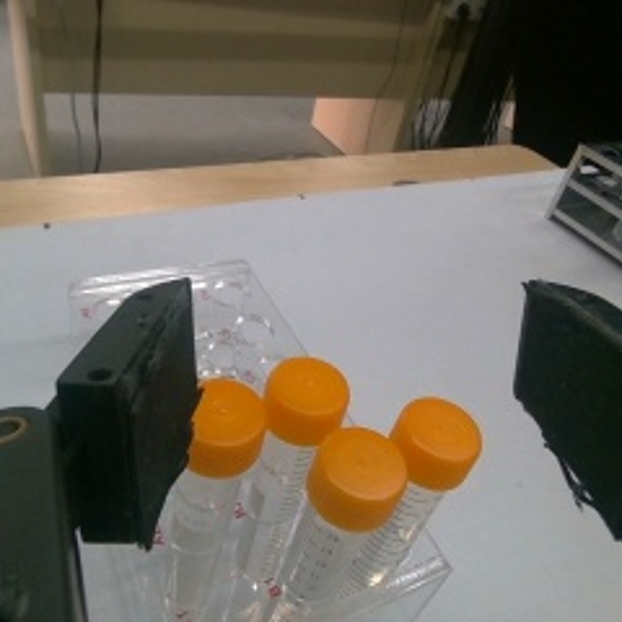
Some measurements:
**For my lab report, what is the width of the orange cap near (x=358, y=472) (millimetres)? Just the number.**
20

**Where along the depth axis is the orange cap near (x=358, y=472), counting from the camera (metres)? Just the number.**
0.121

